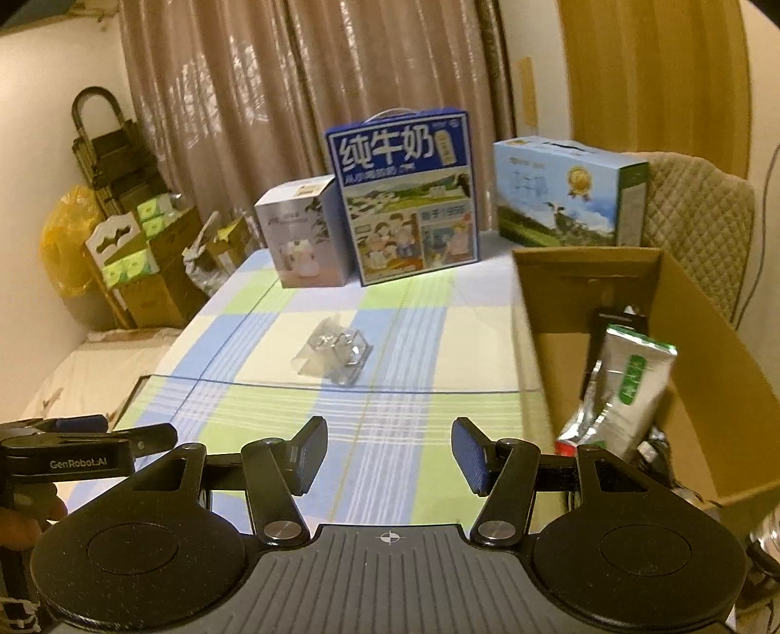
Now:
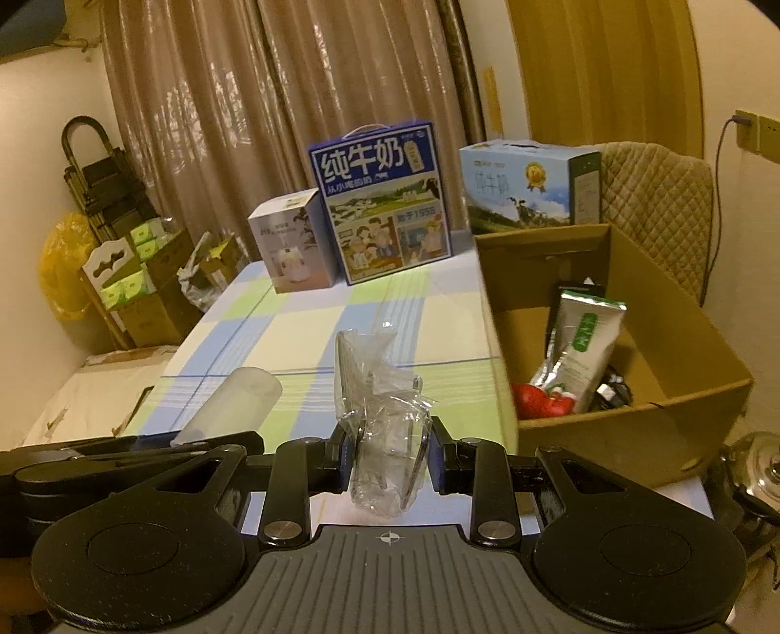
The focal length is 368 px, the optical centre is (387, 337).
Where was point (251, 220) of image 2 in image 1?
[259, 207]
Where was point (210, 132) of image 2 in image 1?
[226, 107]
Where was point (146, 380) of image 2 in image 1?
[143, 366]
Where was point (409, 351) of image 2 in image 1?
[428, 370]
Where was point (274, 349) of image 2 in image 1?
[275, 355]
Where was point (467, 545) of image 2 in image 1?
on the gripper
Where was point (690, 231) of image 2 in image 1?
[728, 255]
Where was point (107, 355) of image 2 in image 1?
[108, 333]
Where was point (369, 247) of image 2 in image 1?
[388, 245]
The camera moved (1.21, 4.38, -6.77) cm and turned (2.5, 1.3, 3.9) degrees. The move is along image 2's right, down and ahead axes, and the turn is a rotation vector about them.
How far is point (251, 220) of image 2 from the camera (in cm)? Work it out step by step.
Match in image 1: (259, 207)
Lens distortion: too large to triangulate
Depth by eye ≈ 67.2 cm
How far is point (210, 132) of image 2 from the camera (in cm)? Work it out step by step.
Match in image 1: (226, 107)
Lens distortion: too large to triangulate
Depth by eye ≈ 148.5 cm
